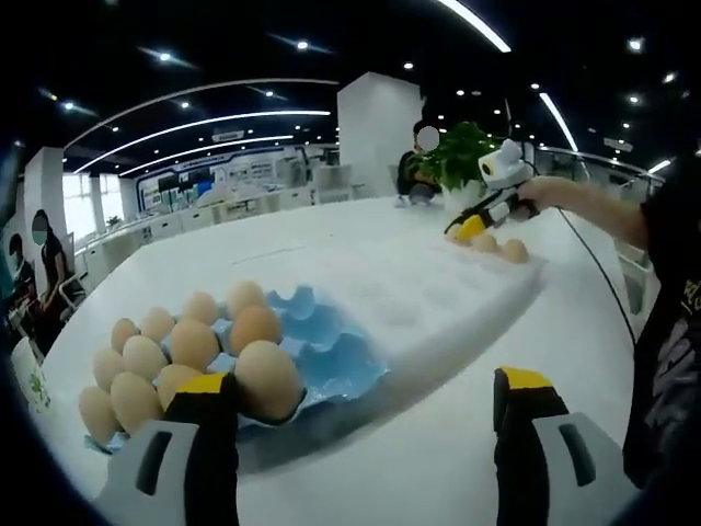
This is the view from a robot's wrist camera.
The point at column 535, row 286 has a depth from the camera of 24 centimeters.
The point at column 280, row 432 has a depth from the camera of 11 centimeters.
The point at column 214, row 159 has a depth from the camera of 451 centimeters.
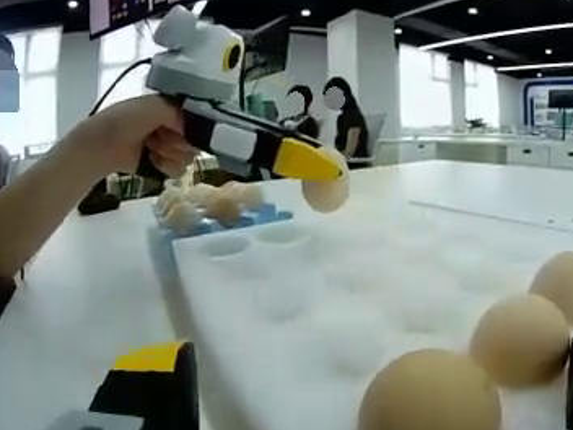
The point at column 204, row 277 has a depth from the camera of 23 centimeters.
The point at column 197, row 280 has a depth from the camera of 22 centimeters.
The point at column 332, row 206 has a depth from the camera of 27 centimeters.
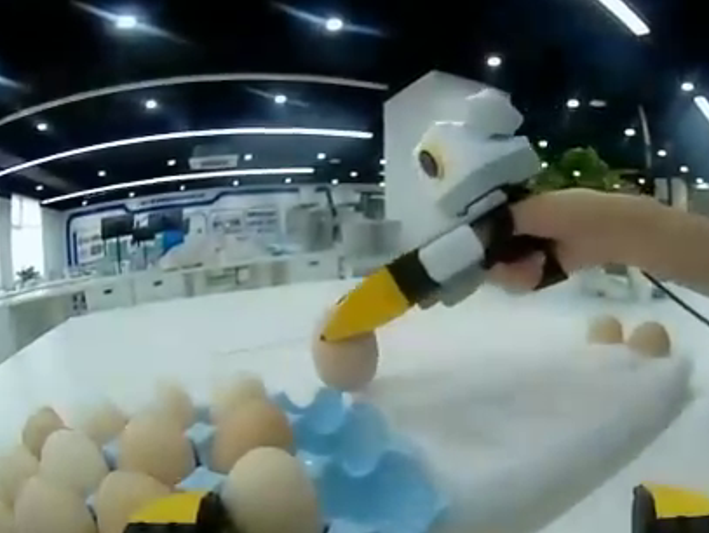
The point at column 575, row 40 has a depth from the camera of 257 centimeters.
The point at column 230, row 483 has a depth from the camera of 11 centimeters.
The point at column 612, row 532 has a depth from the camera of 10 centimeters.
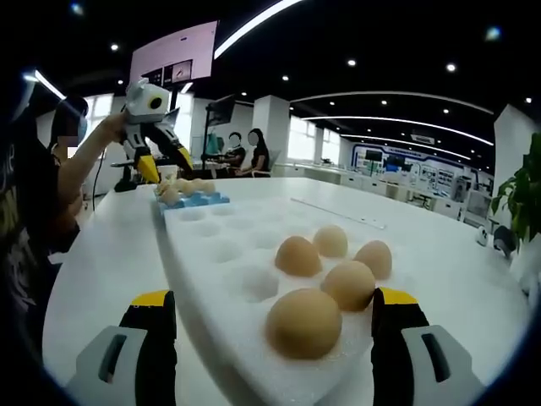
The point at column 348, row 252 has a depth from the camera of 18 centimeters.
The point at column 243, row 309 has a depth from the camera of 10 centimeters.
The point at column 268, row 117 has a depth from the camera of 403 centimeters.
